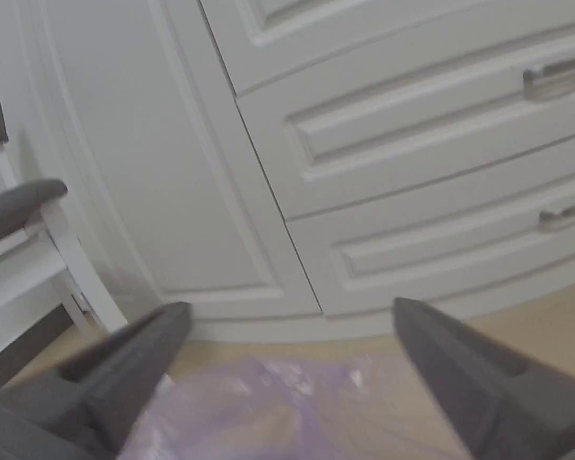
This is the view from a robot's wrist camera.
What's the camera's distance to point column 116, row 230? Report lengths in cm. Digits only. 52.6
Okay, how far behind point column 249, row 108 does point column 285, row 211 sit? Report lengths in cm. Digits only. 6.2
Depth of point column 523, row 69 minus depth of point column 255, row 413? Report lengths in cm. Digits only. -21.1
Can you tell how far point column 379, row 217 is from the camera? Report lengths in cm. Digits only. 35.6
